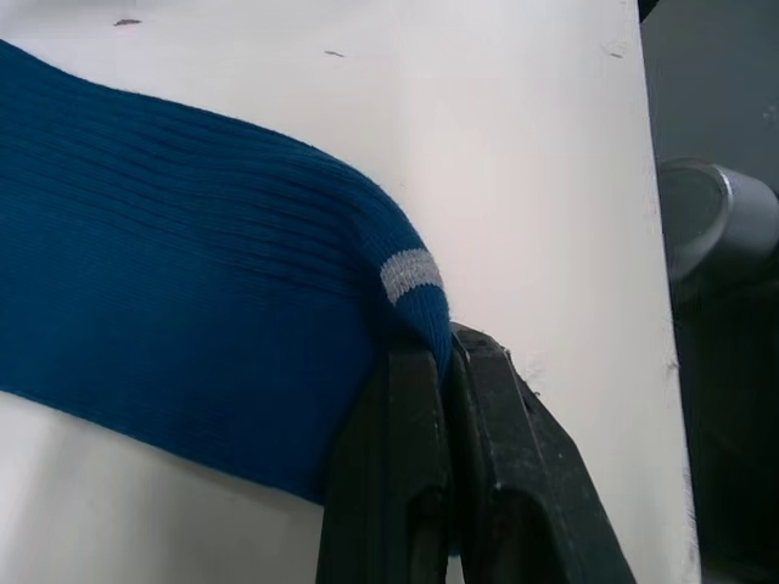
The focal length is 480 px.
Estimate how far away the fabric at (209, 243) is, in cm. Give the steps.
Actual size: about 6.9 cm
Endpoints: (145, 441), (249, 124)
Size in the image = sqrt((249 - 145)^2 + (441 - 124)^2) = 334 px
Distance = focal length * actual size / size in the image = 480 * 6.9 / 334 = 9.9 cm
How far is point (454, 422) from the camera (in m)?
0.068
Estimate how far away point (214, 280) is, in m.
0.097
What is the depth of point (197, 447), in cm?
8.7
